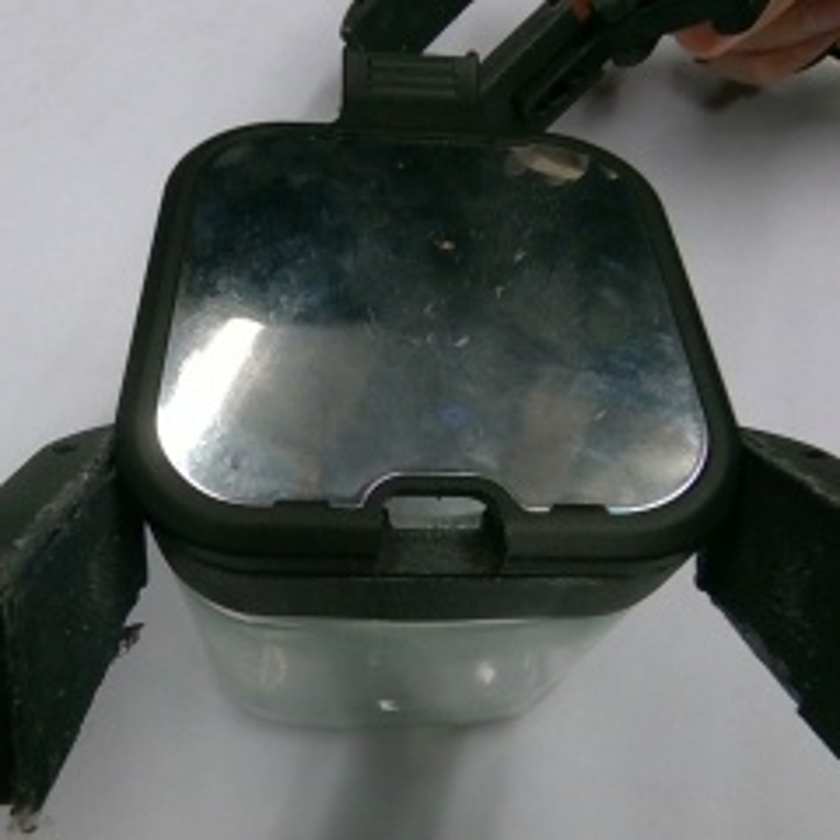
the lid located at x=421, y=334 width, estimated (millimetres) = 61
